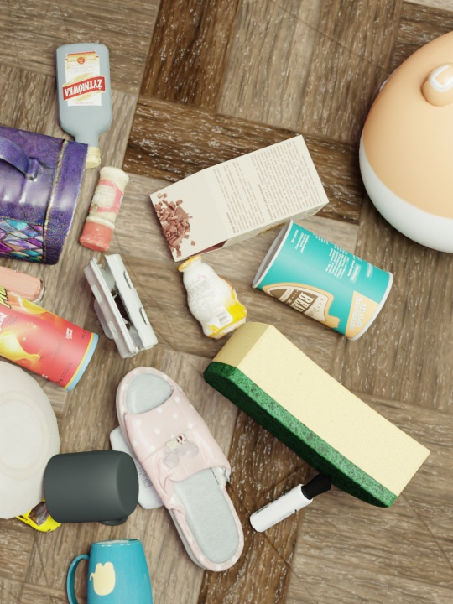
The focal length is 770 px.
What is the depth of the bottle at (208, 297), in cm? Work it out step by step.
Edges: (186, 259), (231, 331)
True size across the view ≈ 11.0 cm
Apparent size = √((231 - 186)² + (331 - 259)²) = 85 px
Distance = focal length × true size / apparent size = 770 × 11.0 / 85 = 99.6 cm
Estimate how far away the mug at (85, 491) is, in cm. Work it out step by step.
Edges: (42, 486), (139, 486)
True size across the view ≈ 12.0 cm
Apparent size = 139 - 42 = 97 px
Distance = focal length × true size / apparent size = 770 × 12.0 / 97 = 95.3 cm
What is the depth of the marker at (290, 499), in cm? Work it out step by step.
Edges: (252, 525), (330, 478)
True size across the view ≈ 11.4 cm
Apparent size = √((330 - 252)² + (525 - 478)²) = 91 px
Distance = focal length × true size / apparent size = 770 × 11.4 / 91 = 96.5 cm
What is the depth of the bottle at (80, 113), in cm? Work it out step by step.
Edges: (82, 43), (87, 168)
True size across the view ≈ 16.8 cm
Apparent size = √((87 - 82)² + (168 - 43)²) = 125 px
Distance = focal length × true size / apparent size = 770 × 16.8 / 125 = 103.5 cm
